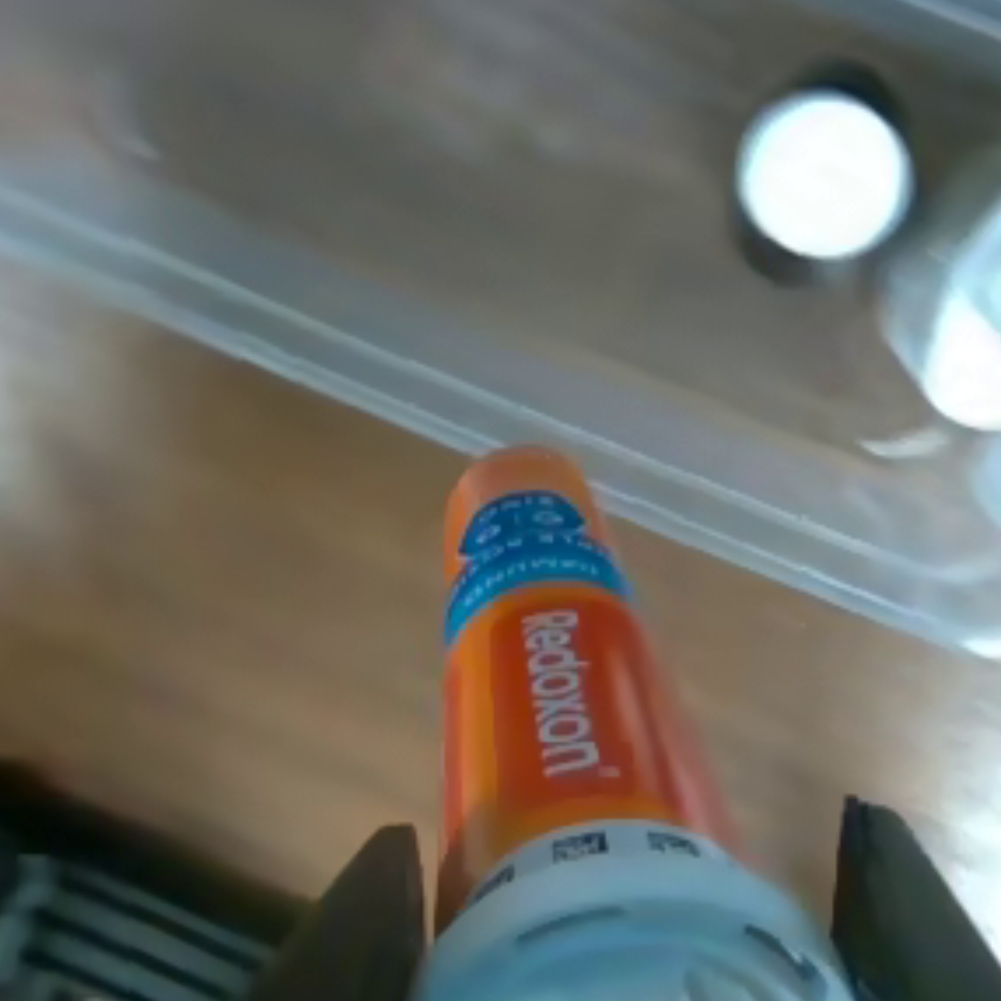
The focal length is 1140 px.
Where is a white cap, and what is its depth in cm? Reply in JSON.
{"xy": [635, 985], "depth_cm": 7.6}
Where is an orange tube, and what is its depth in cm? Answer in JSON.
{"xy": [572, 750], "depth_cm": 9.7}
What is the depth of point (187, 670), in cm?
40.9
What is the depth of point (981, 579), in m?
0.35
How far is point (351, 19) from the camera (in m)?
0.34
